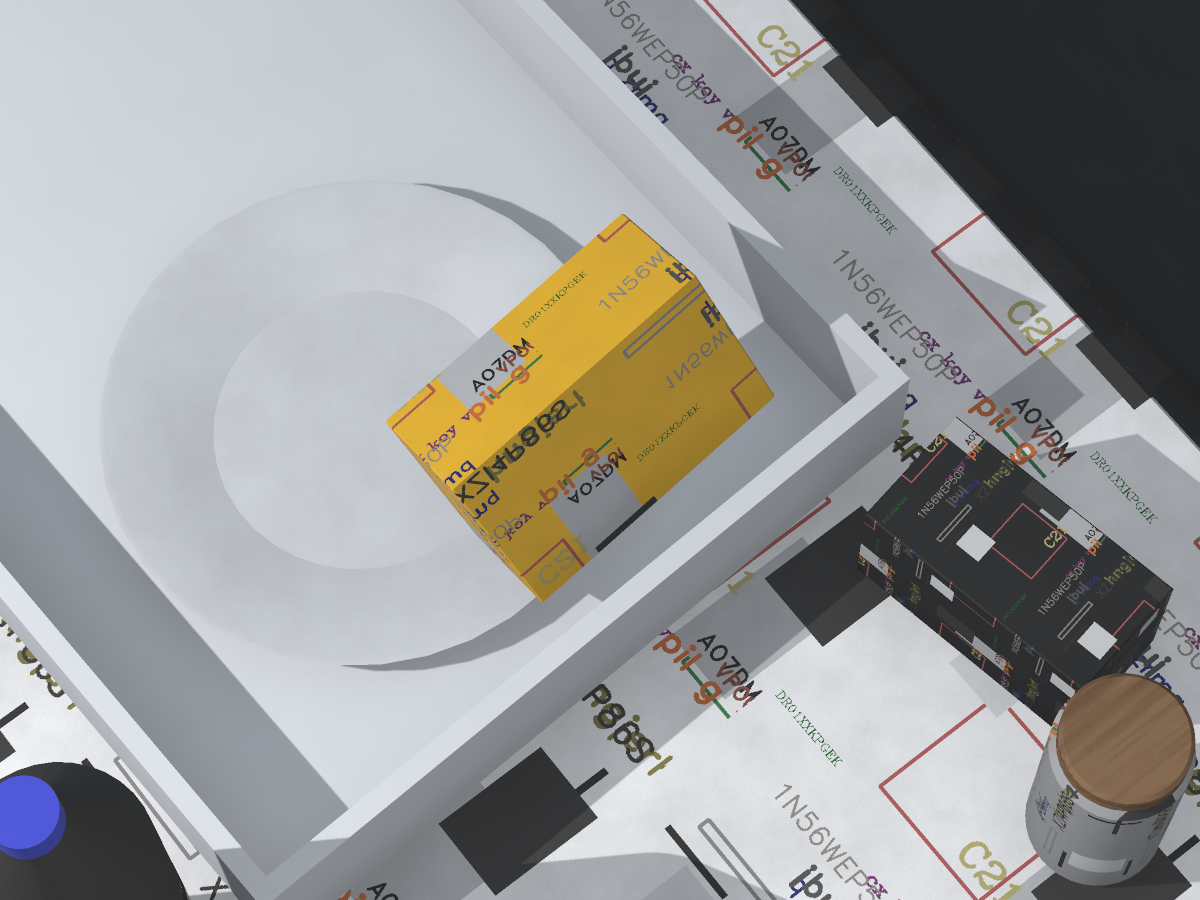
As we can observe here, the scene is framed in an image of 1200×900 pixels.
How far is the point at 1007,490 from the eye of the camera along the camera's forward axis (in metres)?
1.705

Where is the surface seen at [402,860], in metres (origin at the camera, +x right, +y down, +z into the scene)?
(-0.095, 0.197, 1.724)

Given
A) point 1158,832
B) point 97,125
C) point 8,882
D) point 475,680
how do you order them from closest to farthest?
point 8,882 → point 1158,832 → point 475,680 → point 97,125

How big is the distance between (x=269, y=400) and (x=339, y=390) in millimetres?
36

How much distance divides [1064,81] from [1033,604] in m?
0.953

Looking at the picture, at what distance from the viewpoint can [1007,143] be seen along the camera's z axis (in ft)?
8.959

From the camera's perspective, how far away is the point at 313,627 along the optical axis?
1.749 m

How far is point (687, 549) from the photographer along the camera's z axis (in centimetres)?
170.0

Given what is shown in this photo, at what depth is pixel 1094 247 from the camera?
271.2 cm

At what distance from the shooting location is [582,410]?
5.508ft

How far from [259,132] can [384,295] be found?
11.7 centimetres

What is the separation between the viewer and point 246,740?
1744mm

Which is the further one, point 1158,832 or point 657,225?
point 657,225

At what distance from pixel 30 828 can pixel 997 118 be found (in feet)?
4.800

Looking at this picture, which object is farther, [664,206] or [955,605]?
[664,206]

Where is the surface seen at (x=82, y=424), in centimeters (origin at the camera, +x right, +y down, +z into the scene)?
(-26.1, -1.3, 180.7)

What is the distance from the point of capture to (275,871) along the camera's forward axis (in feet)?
5.400
